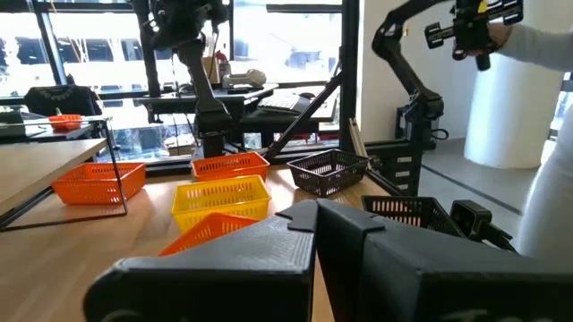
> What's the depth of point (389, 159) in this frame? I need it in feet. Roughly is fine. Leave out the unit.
3
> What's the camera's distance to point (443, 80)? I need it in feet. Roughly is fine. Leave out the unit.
10
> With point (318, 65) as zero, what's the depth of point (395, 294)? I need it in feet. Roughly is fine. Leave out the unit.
-10
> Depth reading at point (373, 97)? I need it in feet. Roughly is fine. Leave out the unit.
10
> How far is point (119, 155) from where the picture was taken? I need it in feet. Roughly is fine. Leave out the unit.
10
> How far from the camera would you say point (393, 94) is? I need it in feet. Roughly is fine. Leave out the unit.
11
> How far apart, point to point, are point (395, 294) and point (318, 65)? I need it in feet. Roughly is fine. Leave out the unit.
11
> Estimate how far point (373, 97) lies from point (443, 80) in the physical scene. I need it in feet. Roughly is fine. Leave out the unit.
2
